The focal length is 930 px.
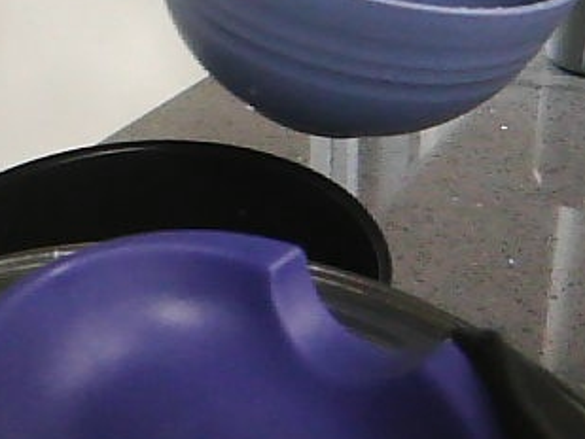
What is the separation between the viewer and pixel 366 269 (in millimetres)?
321

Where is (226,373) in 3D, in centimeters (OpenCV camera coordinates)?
(-0.8, 1.8, 11.0)

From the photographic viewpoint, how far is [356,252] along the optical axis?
33.4cm

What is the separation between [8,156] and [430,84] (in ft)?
1.290

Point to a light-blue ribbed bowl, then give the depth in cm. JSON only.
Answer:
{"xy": [362, 19], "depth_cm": 26.4}

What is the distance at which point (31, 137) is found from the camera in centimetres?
62.0

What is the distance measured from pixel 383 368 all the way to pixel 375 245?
214mm

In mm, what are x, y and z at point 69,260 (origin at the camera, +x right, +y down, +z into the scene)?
(-28, 5, 115)

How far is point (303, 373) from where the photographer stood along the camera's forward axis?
0.356 ft

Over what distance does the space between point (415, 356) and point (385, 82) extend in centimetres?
18.8

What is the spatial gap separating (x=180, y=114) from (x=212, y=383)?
24.76 inches

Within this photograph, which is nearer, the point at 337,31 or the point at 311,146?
the point at 337,31

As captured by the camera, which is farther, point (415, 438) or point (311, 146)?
point (311, 146)

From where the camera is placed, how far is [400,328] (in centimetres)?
19.3

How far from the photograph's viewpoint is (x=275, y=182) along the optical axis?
38.0cm

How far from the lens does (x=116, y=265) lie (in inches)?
4.56

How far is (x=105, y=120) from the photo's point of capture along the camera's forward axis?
2.255 feet

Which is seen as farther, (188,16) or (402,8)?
(188,16)
